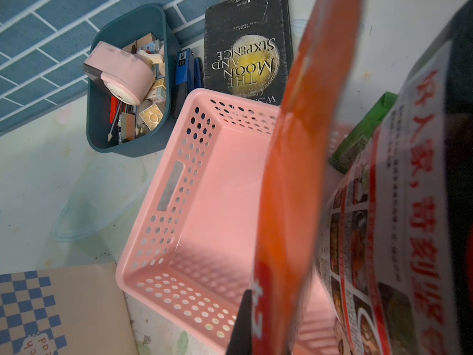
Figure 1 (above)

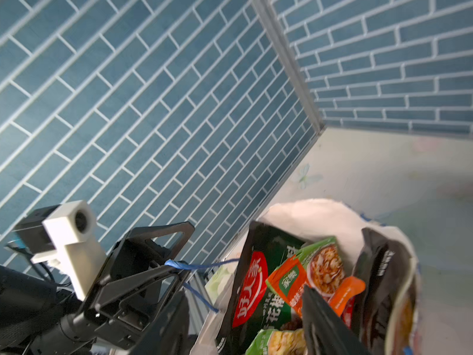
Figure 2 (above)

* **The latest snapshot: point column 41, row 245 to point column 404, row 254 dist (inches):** 13.7
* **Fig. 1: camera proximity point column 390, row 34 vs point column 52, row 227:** point column 390, row 34
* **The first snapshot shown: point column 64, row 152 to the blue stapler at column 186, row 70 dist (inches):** 13.7
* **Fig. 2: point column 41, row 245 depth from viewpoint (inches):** 7.2
